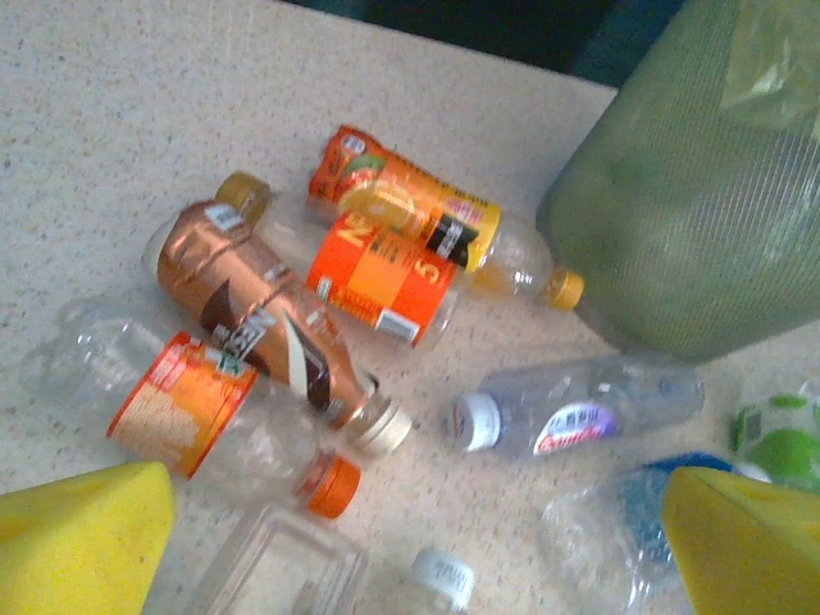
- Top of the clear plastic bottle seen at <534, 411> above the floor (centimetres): 5.3
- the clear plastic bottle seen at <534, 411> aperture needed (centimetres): 4.7
